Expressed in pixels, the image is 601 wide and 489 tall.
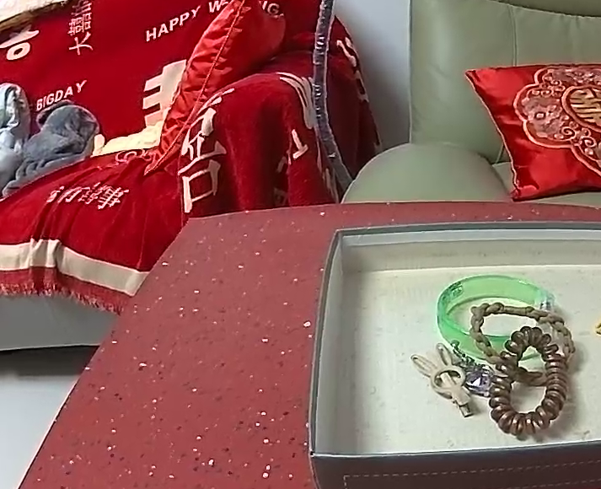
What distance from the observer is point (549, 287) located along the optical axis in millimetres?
333

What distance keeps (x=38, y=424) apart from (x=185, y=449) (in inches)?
42.44

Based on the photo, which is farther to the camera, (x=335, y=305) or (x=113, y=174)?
(x=113, y=174)

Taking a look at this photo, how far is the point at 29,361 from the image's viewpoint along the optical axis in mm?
1346

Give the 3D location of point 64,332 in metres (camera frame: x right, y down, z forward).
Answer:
(-0.536, 0.172, 1.081)

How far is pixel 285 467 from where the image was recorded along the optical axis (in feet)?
0.764

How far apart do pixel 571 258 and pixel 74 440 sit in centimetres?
36.7

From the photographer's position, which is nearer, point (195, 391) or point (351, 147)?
point (195, 391)

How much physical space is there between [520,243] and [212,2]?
127.3 cm

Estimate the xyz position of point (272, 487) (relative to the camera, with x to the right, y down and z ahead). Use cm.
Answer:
(-1.5, 11.1, 22.2)

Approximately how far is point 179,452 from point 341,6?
4.999 feet

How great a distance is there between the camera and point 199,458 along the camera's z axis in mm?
247

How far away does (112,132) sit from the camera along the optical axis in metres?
1.420

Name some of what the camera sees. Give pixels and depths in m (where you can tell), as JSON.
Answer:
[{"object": "brown coil hair tie", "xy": [530, 393]}, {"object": "brown cord bracelet", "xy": [517, 329]}, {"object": "red cover", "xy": [104, 166]}, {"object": "grey tray", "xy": [576, 464], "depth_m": 0.177}, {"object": "bunny clip", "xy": [446, 380], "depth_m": 0.259}, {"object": "flexible stand", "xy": [328, 1], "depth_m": 0.718}]

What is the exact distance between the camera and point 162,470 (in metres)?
0.244

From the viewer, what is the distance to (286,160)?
2.695 feet

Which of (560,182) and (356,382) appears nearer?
(356,382)

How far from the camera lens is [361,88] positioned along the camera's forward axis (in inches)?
56.13
